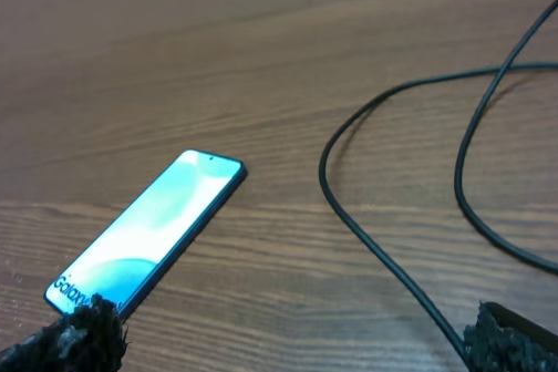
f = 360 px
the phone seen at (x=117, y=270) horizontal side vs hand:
left
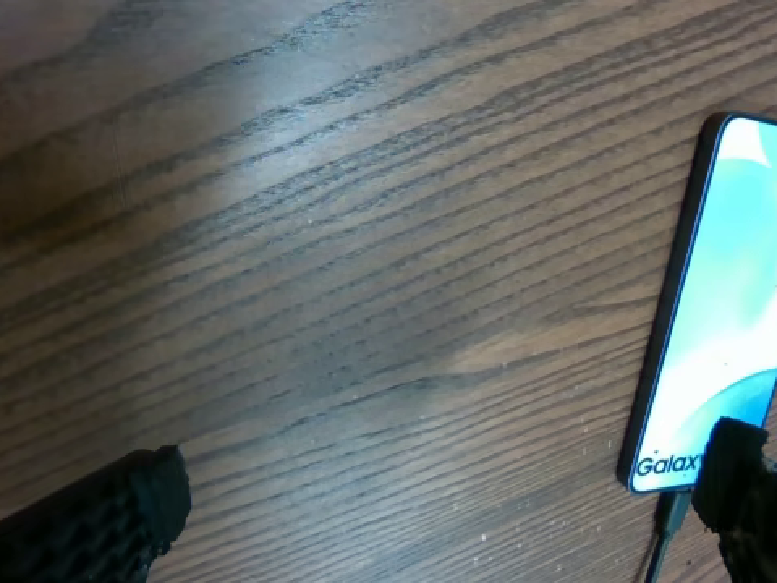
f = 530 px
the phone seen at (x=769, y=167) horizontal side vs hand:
right
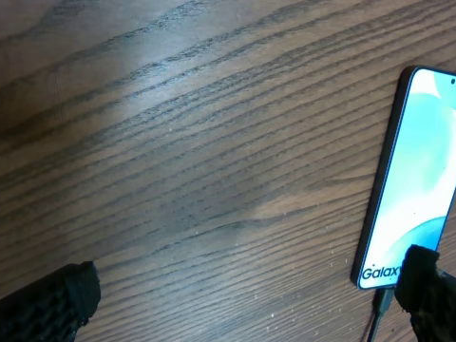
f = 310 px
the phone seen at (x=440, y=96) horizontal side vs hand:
right
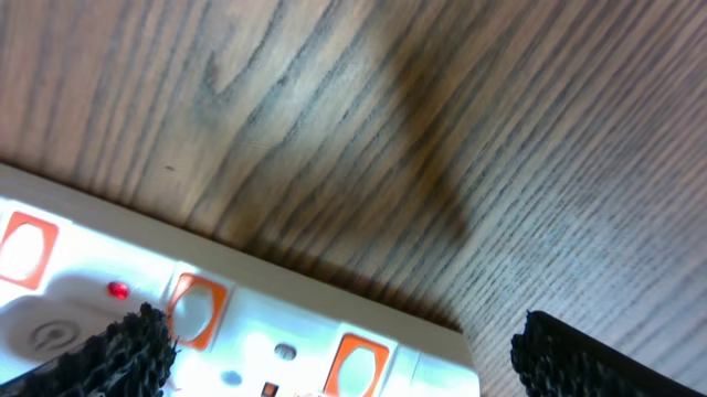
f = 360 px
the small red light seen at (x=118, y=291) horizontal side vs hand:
left
